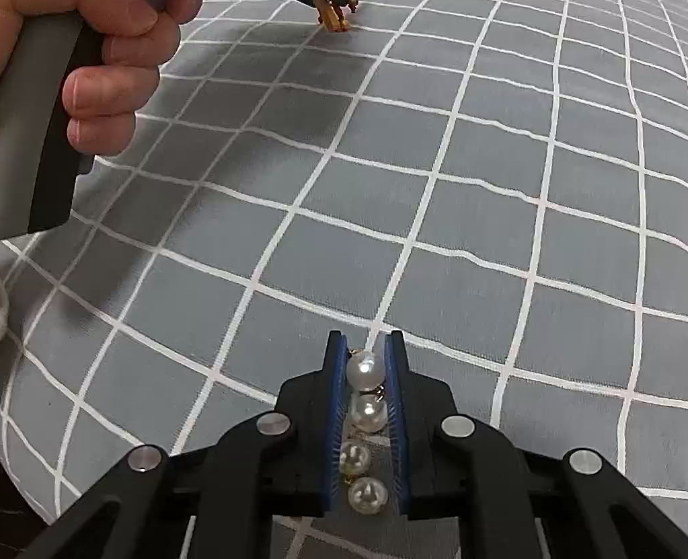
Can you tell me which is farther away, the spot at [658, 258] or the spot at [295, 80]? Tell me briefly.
The farther one is the spot at [295, 80].
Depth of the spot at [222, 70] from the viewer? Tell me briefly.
About 0.226 m.
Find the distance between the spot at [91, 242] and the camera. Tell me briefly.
It's roughly 0.180 m from the lens.
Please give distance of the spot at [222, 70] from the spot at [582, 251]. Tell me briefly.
Best guess: 0.224 m.
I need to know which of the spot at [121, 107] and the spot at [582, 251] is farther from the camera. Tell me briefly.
That would be the spot at [582, 251].
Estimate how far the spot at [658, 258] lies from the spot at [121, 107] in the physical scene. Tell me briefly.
Best guess: 0.217 m.
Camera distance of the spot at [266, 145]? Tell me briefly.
About 0.191 m from the camera.
